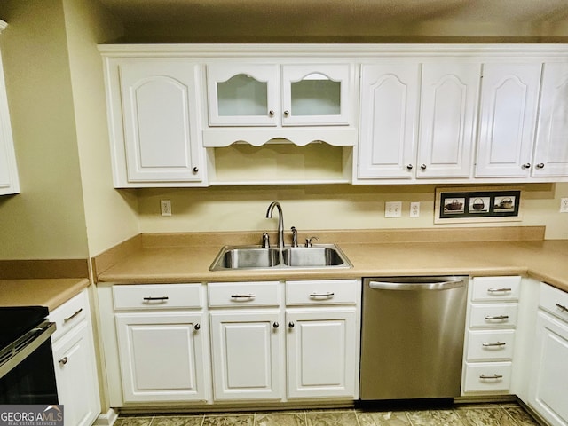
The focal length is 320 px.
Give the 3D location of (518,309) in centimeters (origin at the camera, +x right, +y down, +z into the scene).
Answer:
(132, 54, 179)

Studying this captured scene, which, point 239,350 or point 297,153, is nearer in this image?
point 239,350

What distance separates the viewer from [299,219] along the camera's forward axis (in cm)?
230

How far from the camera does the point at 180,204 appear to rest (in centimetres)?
226

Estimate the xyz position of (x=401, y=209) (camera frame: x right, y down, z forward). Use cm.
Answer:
(85, -3, 230)

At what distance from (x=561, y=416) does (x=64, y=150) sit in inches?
110

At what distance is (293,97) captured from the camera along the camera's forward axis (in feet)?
6.23

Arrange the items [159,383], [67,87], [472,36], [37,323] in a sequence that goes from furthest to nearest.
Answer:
[472,36] > [159,383] > [67,87] > [37,323]

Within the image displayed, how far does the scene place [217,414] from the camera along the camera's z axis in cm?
189

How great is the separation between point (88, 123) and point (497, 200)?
2658 millimetres

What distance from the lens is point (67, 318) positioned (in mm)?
1469

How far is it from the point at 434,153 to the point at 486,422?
1584 mm

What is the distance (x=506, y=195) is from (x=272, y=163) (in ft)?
5.58

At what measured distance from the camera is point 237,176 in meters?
2.22

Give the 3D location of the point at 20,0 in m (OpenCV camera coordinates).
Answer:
(-1.20, -0.97, 1.45)

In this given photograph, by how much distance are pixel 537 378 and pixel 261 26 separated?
2.65 m

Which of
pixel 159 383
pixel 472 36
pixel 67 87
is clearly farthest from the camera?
pixel 472 36

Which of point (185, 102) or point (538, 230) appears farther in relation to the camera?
point (538, 230)

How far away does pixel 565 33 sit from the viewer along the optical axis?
2172 mm

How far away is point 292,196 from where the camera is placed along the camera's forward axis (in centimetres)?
228

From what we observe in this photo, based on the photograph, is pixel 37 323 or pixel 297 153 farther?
pixel 297 153

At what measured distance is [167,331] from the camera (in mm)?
1744

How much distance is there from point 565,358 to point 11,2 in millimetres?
3113
